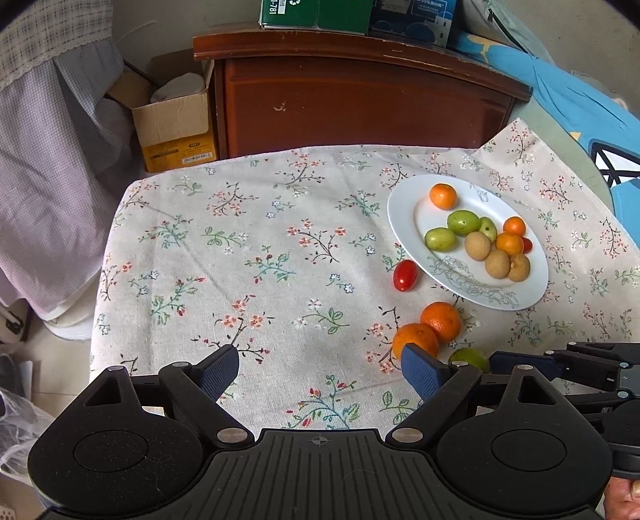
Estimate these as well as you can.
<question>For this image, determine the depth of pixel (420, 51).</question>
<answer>267 mm</answer>
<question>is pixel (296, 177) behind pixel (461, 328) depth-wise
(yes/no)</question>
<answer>Yes</answer>
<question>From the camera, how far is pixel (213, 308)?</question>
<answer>222 mm</answer>
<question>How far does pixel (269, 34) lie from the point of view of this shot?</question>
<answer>224 mm</answer>
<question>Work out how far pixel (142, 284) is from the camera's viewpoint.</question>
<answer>224 mm</answer>
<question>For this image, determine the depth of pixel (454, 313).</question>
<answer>211 mm</answer>
